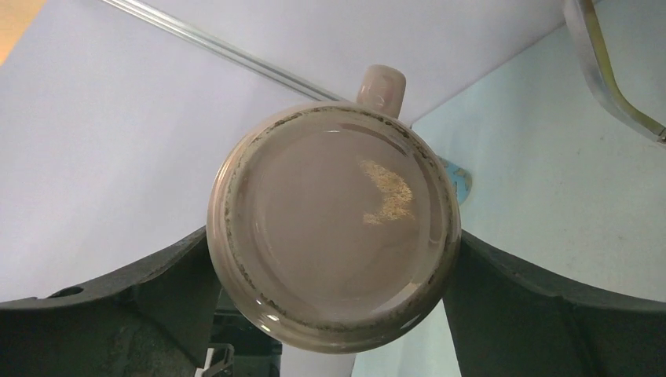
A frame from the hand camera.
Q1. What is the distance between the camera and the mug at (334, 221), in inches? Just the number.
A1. 4.0

